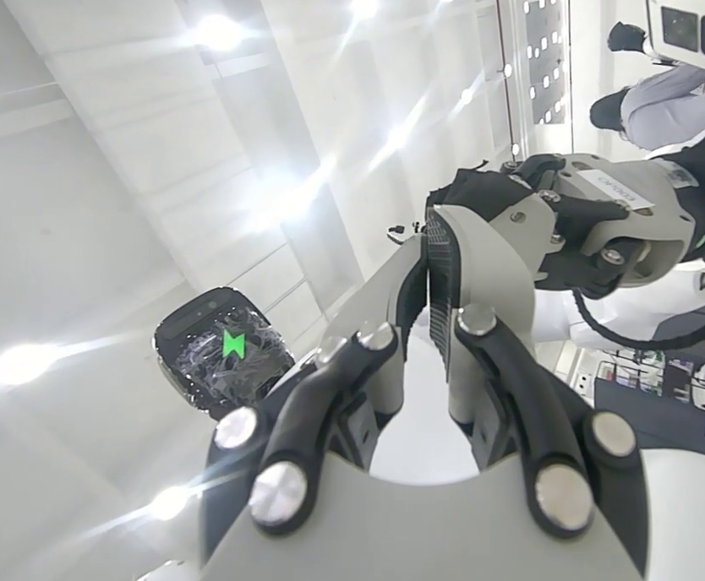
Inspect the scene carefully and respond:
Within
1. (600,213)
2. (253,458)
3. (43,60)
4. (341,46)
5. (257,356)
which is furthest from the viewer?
(341,46)

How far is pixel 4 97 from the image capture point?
4023 mm

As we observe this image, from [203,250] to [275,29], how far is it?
296.2 cm

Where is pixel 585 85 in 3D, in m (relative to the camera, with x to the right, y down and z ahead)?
(3.931, -3.460, 5.270)

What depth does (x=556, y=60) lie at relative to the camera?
18.150ft

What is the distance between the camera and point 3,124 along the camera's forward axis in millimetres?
4032

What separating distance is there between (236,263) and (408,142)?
316.7cm

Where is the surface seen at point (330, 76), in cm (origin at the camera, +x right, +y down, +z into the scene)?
(-31.1, -303.4, 503.9)

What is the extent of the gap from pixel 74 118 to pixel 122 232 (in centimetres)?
123.8

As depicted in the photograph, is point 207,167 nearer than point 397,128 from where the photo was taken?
Yes

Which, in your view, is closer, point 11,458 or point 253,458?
point 253,458

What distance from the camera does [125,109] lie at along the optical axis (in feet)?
14.071

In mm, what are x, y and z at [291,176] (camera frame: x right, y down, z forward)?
(-831, -1660, 5461)

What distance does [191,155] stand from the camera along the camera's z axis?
470.5 centimetres

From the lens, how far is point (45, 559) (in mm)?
4997

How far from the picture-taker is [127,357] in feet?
16.510

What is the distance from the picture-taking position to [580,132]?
18.831 ft

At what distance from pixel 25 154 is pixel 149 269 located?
5.080 ft

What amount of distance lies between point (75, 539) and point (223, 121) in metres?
4.895

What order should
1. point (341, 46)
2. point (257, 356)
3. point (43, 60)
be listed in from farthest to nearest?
1. point (341, 46)
2. point (43, 60)
3. point (257, 356)

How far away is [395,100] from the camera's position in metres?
5.472

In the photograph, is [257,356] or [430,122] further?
[430,122]

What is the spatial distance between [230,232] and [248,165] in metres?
0.911
